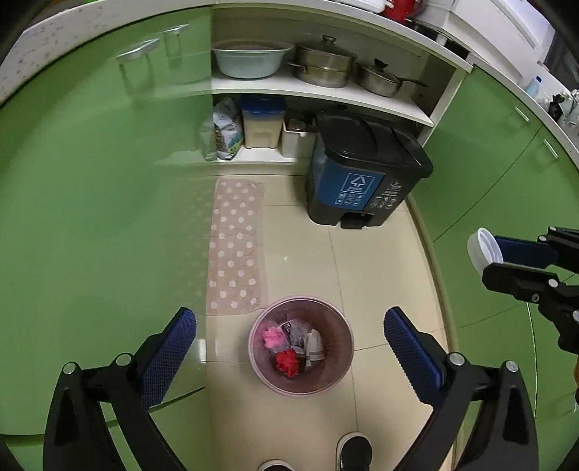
I'd like to know which is nearer the camera: the spot at x=332, y=435 or the dotted floor mat @ x=238, y=248.
the spot at x=332, y=435
Check whether the distance from the camera to the small pink waste bin @ x=334, y=370 exceeds 0.8 metres. Yes or no?
no
Which is nearer in depth, the spot at x=232, y=54 or the spot at x=453, y=183?
the spot at x=232, y=54
Depth check: which is nearer the camera, the spot at x=264, y=301 or the crumpled pink paper ball @ x=272, y=337?
the crumpled pink paper ball @ x=272, y=337
The spot at x=348, y=163 further away than the spot at x=282, y=147? Yes or no?
no
Work out how far the spot at x=387, y=151 is from the camera's viewpoint.
0.646 metres
